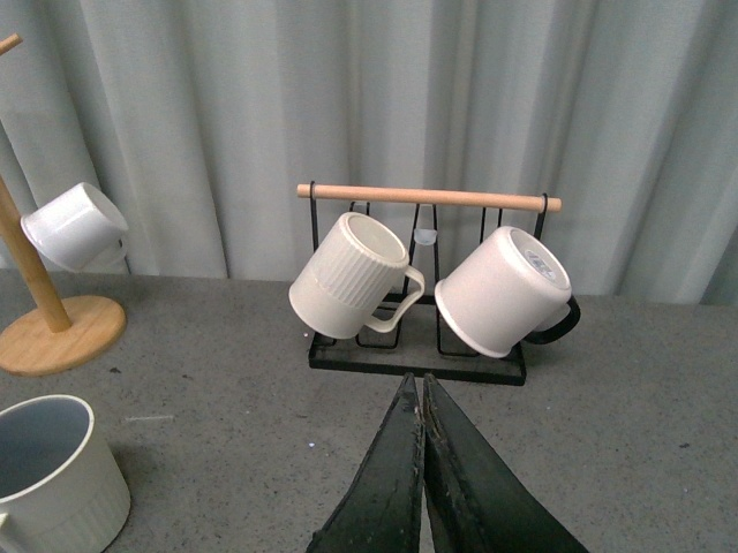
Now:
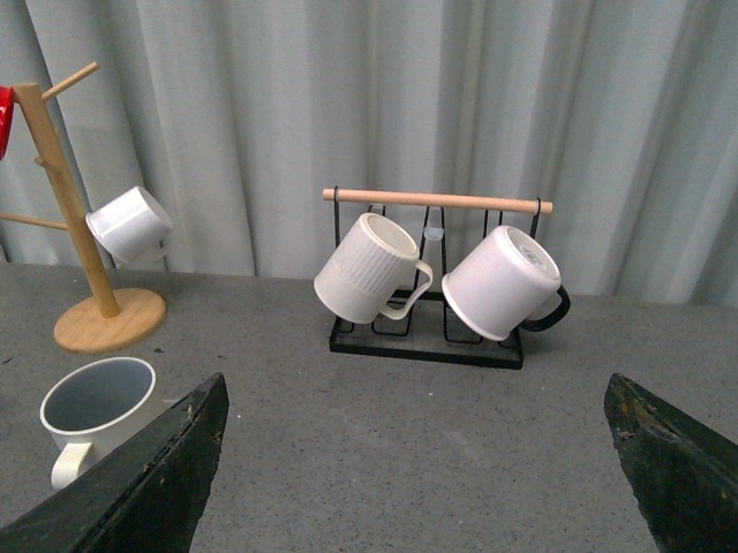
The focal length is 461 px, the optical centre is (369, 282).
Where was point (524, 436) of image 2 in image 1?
[529, 468]
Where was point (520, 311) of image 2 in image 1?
[524, 325]
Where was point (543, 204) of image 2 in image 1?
[550, 201]
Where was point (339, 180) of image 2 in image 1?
[317, 172]
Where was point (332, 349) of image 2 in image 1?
[312, 365]
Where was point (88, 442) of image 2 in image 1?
[3, 513]
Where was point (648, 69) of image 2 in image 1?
[668, 43]
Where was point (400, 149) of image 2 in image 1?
[386, 136]
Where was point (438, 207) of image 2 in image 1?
[430, 204]
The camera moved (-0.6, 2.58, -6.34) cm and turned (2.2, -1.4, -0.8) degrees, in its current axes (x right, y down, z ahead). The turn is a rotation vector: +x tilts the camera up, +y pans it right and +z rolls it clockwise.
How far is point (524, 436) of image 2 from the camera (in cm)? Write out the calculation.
Match in image 1: (529, 468)
Lens distortion: small
Without the rotation = (529, 468) rotated by (-2.2, 1.4, 0.8) degrees = (542, 493)
Disparity in y = 493 - 436 = 57 px
Pixels from centre = 493 - 282 = 211 px
Depth = (focal length * move down - pixels from centre * move ahead) / disparity = (461 * 2.58 - 211 * (-6.34)) / 57 = (1189.38 - (-1337.74)) / 57 = 2527.12 / 57 = 44.3 cm
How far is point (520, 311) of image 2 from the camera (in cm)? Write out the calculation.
Match in image 1: (524, 325)
Lens distortion: small
Without the rotation = (524, 325) rotated by (-2.2, 1.4, 0.8) degrees = (537, 346)
Disparity in y = 346 - 311 = 35 px
Pixels from centre = 346 - 282 = 64 px
Depth = (focal length * move down - pixels from centre * move ahead) / disparity = (461 * 2.58 - 64 * (-6.34)) / 35 = (1189.38 - (-405.76)) / 35 = 1595.14 / 35 = 45.6 cm
